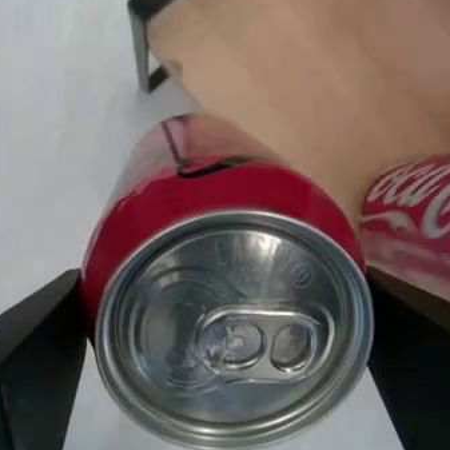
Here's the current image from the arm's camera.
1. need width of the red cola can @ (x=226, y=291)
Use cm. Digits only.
6.1
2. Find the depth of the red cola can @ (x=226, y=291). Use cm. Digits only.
8.2
